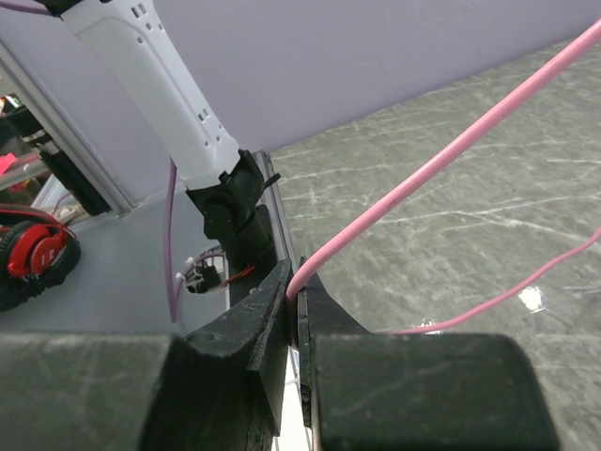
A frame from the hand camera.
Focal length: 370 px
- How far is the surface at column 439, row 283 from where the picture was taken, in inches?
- Its depth is about 16.0 in.
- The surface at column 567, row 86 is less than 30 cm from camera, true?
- No
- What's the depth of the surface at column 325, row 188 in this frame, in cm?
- Roughly 60.2 cm from the viewpoint.
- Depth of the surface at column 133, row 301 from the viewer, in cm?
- I'd say 53.3 cm.
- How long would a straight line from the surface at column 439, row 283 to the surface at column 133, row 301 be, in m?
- It comes to 0.420 m.
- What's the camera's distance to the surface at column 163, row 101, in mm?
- 355 mm, roughly.
